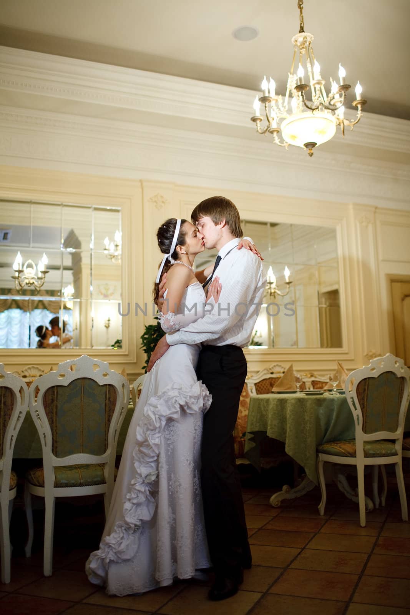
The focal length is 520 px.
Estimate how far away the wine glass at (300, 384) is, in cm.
575.0
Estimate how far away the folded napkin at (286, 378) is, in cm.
441.8
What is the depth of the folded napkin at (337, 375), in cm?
450.0
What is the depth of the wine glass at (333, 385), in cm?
476.6
